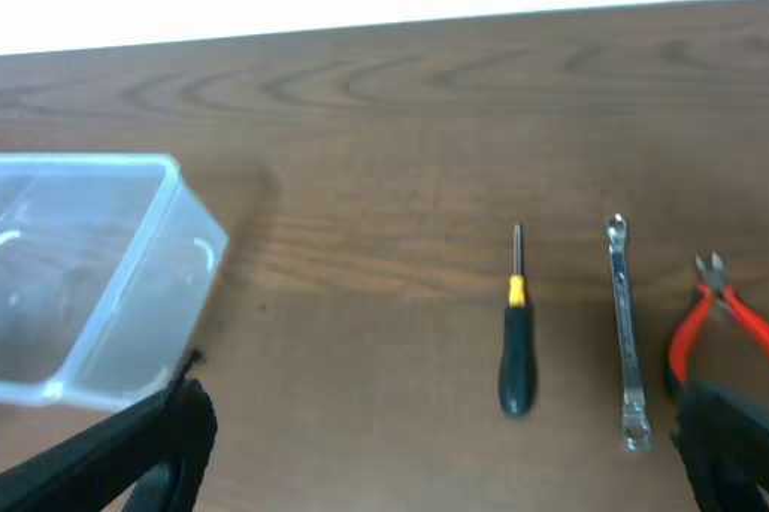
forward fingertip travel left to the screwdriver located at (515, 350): 19.3 cm
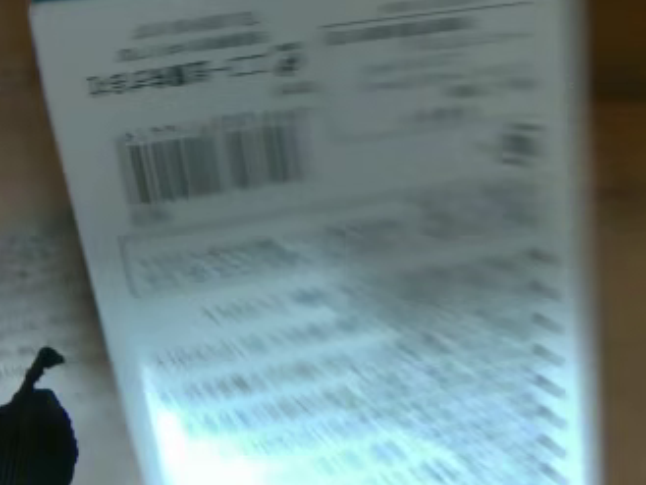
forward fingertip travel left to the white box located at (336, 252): 1.2 cm
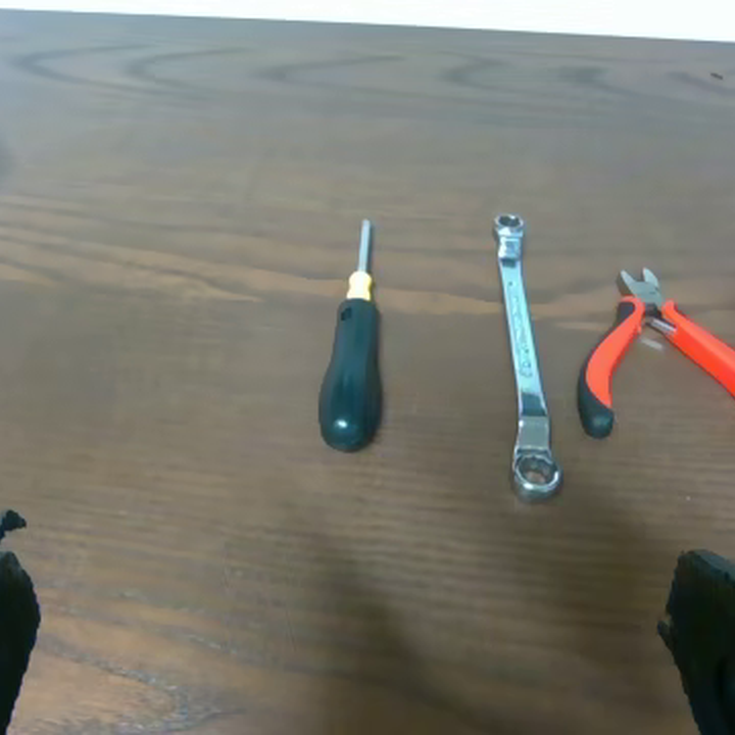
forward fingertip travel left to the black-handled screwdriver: 18.5 cm
